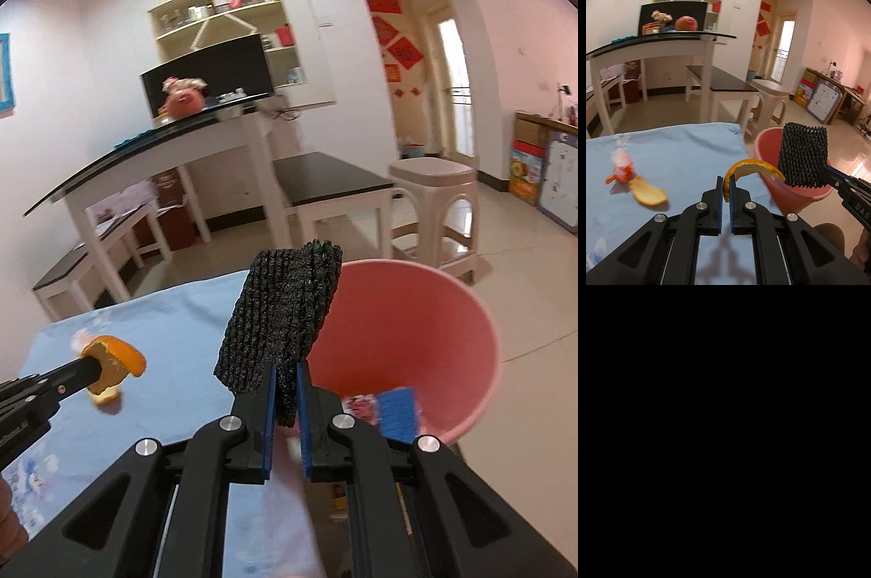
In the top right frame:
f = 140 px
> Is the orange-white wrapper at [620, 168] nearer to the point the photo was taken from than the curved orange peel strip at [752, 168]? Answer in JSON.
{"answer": false}
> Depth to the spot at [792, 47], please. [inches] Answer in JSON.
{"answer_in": 73.8}
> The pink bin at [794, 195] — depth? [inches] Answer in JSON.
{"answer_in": 7.7}
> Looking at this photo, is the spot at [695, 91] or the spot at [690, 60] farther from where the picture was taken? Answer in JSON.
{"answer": "spot at [695, 91]"}
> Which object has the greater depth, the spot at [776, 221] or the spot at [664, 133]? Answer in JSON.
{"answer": "spot at [664, 133]"}
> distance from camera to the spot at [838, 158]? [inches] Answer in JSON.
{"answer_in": 48.3}
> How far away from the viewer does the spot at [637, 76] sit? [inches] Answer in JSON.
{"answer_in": 46.9}
